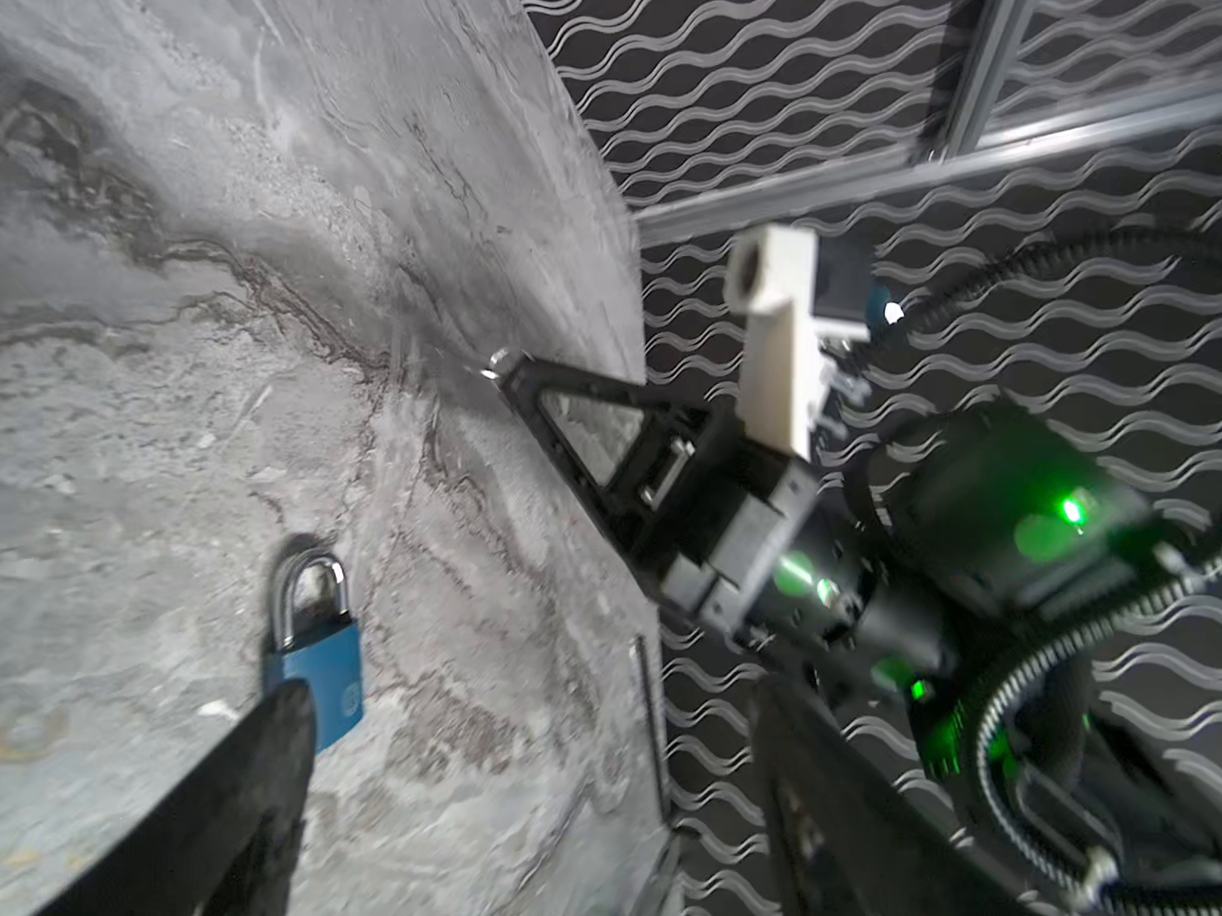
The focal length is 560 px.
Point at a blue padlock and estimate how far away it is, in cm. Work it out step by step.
Pixel: (319, 656)
Edges: (271, 651), (360, 649)
Size in pixels = √((360 - 271)² + (651 - 649)²) = 89 px
Actual size ≈ 3.1 cm
Distance = focal length × actual size / size in pixels = 560 × 3.1 / 89 = 19.5 cm
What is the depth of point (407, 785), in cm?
24.8
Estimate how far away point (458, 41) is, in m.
0.363
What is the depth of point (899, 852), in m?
0.061
